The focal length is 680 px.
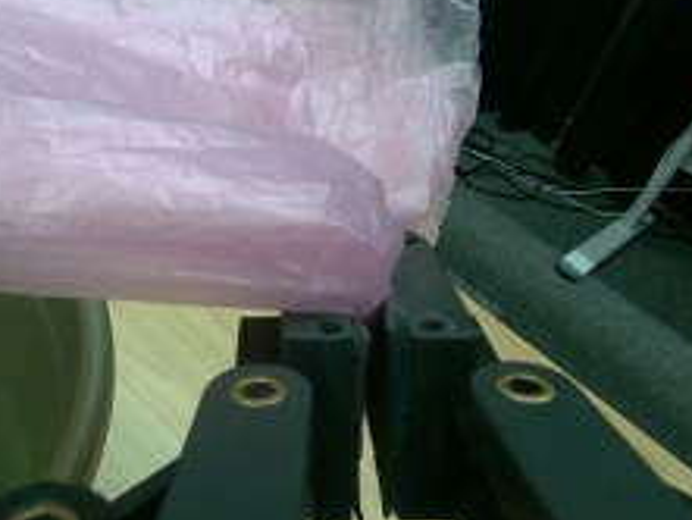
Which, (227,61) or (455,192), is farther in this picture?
(455,192)

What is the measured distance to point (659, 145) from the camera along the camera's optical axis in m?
2.055

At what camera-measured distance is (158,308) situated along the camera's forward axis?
1.466ft

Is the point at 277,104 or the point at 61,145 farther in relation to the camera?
the point at 277,104

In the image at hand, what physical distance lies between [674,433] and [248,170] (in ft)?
5.276

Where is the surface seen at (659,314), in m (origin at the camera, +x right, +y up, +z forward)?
(0.782, -0.135, 1.791)

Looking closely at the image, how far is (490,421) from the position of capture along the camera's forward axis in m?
0.065

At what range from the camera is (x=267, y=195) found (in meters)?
0.081

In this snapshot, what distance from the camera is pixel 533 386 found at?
71 mm

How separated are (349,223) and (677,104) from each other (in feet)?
7.097

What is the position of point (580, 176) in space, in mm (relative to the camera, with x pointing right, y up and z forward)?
(727, 262, 2184)

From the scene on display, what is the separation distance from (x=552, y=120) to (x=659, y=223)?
45.7 cm

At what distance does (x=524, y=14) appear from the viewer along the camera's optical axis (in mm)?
2066

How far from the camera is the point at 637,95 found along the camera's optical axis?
2038 mm

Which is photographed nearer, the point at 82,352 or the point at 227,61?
the point at 227,61

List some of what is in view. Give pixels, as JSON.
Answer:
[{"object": "bag", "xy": [14, 86]}]

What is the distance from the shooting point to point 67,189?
7.7 cm
